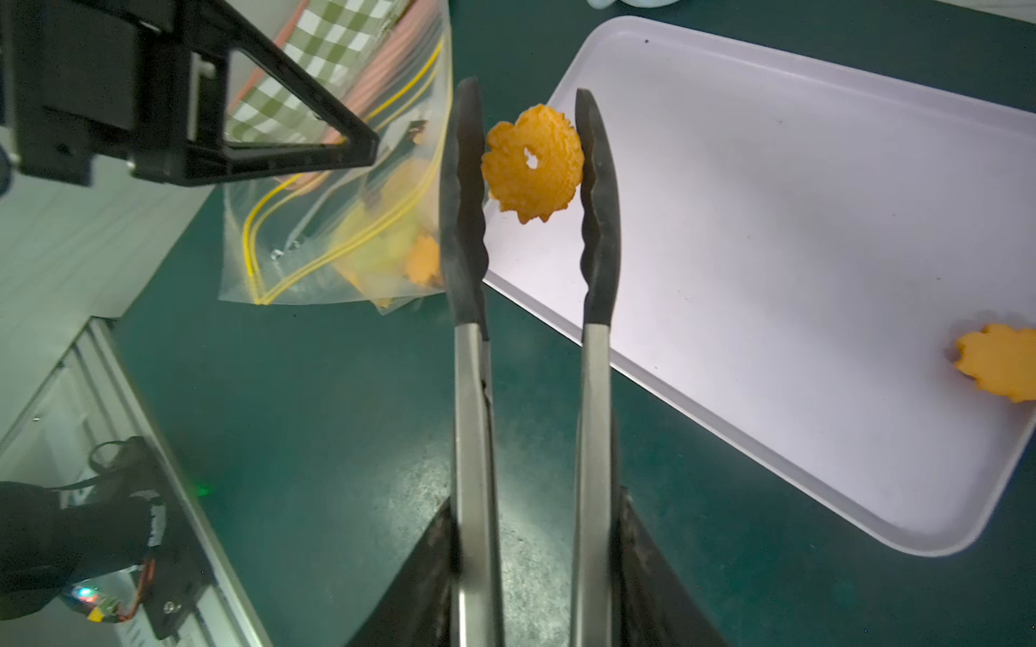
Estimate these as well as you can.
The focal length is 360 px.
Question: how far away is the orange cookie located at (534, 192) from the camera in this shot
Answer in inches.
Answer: about 4.5 in

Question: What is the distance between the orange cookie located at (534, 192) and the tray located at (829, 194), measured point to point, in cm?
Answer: about 27.3 cm

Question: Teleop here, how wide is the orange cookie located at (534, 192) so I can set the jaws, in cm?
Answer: about 3.1 cm

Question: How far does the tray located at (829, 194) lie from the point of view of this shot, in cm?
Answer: about 26.9 cm

